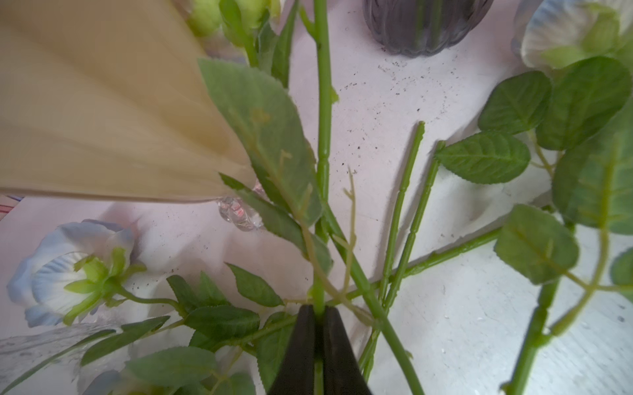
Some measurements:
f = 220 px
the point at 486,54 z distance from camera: 17.8 centimeters.
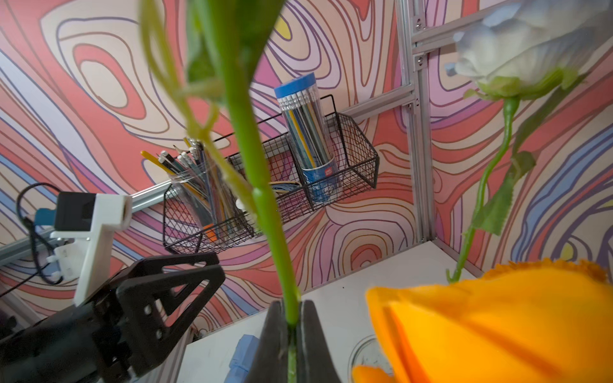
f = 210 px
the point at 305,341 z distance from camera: 6.8 centimeters.
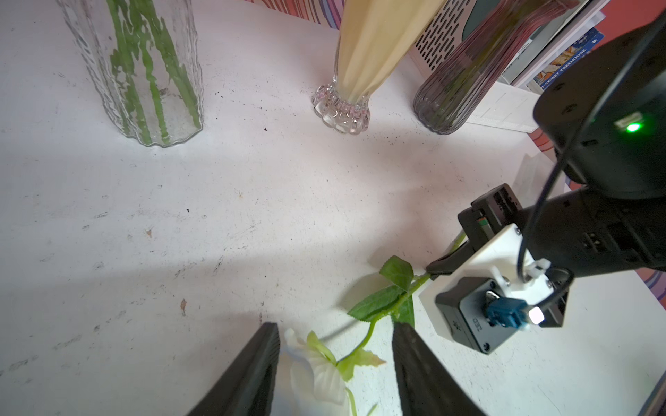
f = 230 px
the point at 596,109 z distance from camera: 11.3 centimeters.
